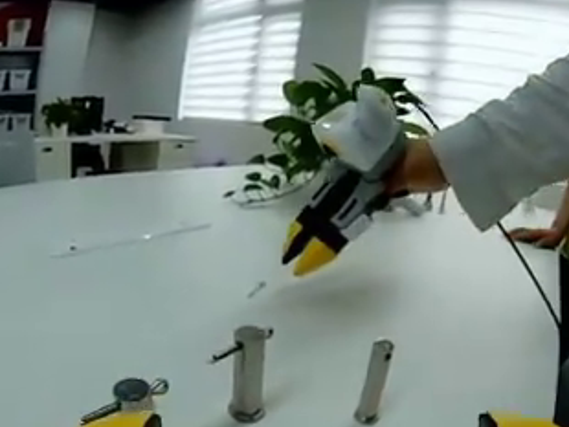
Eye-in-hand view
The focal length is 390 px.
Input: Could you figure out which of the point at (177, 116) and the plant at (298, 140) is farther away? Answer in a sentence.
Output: I'd go with the point at (177, 116).
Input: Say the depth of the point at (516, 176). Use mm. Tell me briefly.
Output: About 328 millimetres from the camera.
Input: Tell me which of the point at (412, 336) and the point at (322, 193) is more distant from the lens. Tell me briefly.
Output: Probably the point at (322, 193).
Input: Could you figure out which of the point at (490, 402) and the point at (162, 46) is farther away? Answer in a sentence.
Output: That's the point at (162, 46).
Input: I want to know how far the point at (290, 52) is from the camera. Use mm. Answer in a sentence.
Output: It's about 3193 millimetres away.
